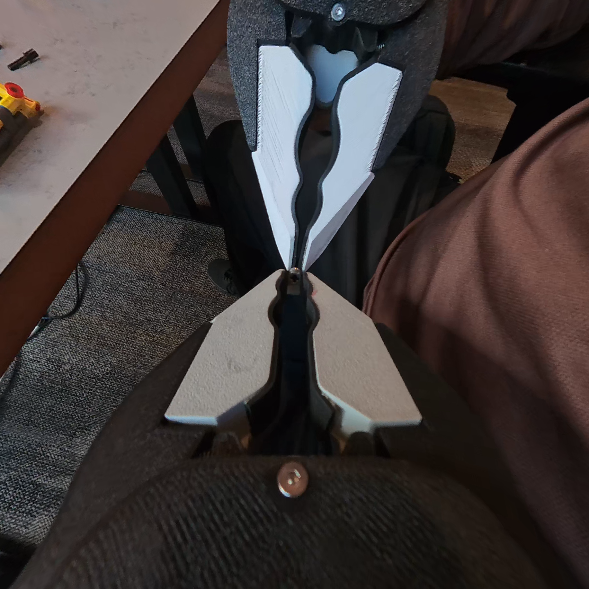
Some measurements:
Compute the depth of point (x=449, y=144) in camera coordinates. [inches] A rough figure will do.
Approx. 26 in.

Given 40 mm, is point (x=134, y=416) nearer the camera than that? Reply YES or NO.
NO.

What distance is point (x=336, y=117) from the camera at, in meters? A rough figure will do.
Approx. 0.12 m.

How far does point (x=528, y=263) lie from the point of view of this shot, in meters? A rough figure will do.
Approx. 0.11 m.

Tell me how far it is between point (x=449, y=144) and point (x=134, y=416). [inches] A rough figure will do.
Approx. 33 in.

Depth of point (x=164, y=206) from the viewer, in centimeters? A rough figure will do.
Approx. 99 cm.

